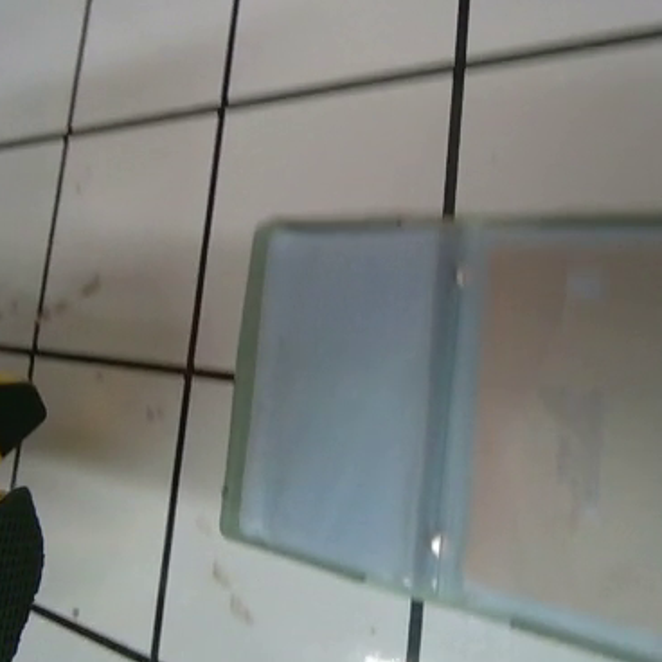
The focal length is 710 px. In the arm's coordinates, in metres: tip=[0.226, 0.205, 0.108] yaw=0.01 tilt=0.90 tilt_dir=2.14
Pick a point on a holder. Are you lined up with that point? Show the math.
Holder: at (509, 420)
Where the gripper would land if lowered vertically: (595, 489)
Error right in the image ≈ -0.020 m
Error up in the image ≈ 0.016 m
Image right, in the arm's axes = (cos(yaw), sin(yaw)) = (cos(0.01), sin(0.01)) = (1.000, 0.010)
Image up, in the arm's axes = (-sin(yaw), cos(yaw)) = (-0.010, 1.000)
Move = error right · image right + error up · image up = -0.020 · (1.000, 0.010) + 0.016 · (-0.010, 1.000) = (-0.020, 0.016) m
Target = tip + move = (0.226, 0.205) + (-0.020, 0.016) = (0.206, 0.221) m
Distance to move = √((-0.020)² + 0.016²) = 0.026 m
Lined up (within 0.02 m)? 0.026 ≥ 0.02, so no
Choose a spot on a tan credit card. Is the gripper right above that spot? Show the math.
Tan credit card: at (581, 427)
Where the gripper would land if lowered vertically: (595, 489)
Error right in the image ≈ -0.002 m
Error up in the image ≈ 0.014 m
Image right, in the arm's axes = (cos(yaw), sin(yaw)) = (cos(0.01), sin(0.01)) = (1.000, 0.010)
Image up, in the arm's axes = (-sin(yaw), cos(yaw)) = (-0.010, 1.000)
Move = error right · image right + error up · image up = -0.002 · (1.000, 0.010) + 0.014 · (-0.010, 1.000) = (-0.002, 0.014) m
Target = tip + move = (0.226, 0.205) + (-0.002, 0.014) = (0.224, 0.219) m
Distance to move = √((-0.002)² + 0.014²) = 0.014 m
Lined up (within 0.02 m)? 0.014 < 0.02, so yes
